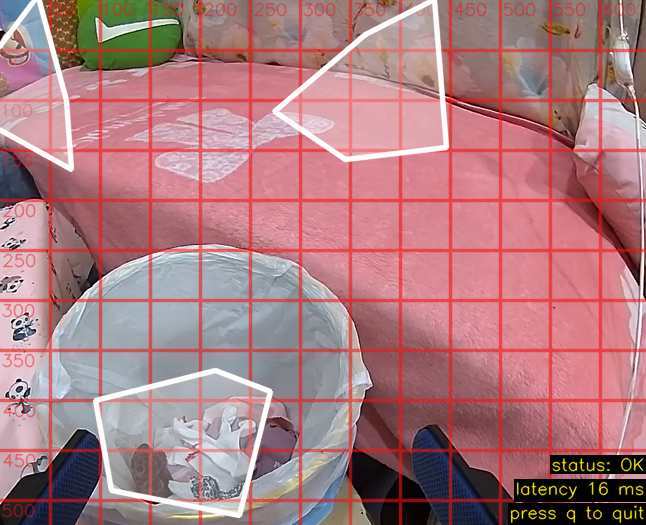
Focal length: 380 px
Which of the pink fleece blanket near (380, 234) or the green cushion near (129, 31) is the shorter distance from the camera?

The pink fleece blanket

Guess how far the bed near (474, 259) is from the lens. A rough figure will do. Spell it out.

Thirty-four centimetres

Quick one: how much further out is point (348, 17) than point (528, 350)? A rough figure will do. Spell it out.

Fifty-two centimetres

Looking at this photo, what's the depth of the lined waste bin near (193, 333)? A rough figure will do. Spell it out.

Thirty-nine centimetres

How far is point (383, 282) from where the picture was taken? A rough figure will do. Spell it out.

Thirty centimetres

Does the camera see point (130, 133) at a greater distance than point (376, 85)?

No

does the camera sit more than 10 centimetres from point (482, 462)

Yes

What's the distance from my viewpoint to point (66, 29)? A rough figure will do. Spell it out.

Eighty-seven centimetres

